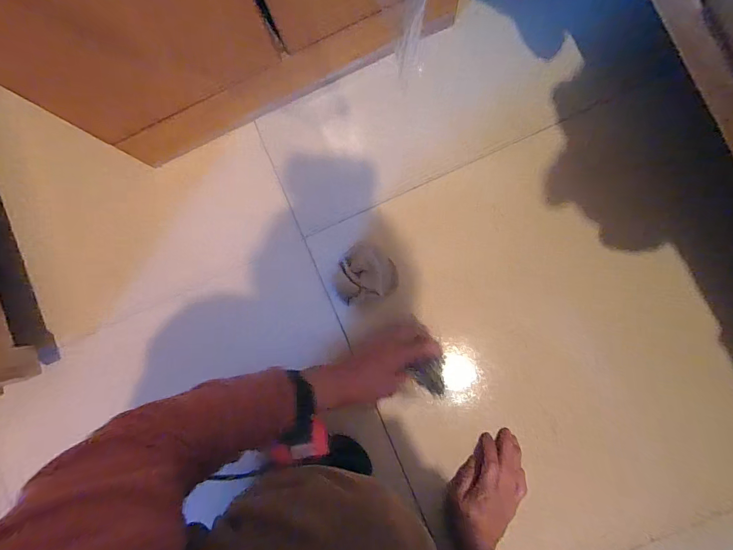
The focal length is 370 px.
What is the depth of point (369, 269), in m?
0.52
